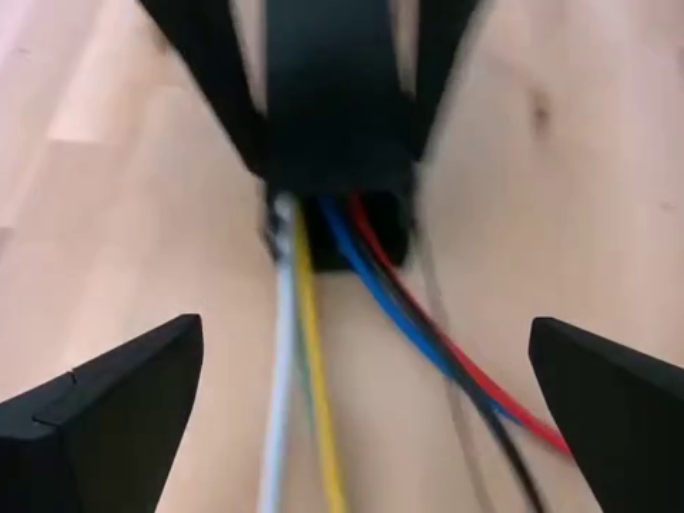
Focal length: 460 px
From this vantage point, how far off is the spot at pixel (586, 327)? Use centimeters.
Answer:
Close to 17.4 centimeters.
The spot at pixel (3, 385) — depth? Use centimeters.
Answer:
The camera is 17.1 centimeters from the spot at pixel (3, 385).
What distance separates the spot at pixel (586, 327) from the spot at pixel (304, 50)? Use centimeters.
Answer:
About 14.9 centimeters apart.
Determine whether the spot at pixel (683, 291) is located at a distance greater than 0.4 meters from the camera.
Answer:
no
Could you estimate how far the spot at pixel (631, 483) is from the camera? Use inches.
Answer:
It's about 3.0 inches away.
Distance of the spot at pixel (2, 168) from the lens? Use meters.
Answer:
Depth: 0.207 meters.
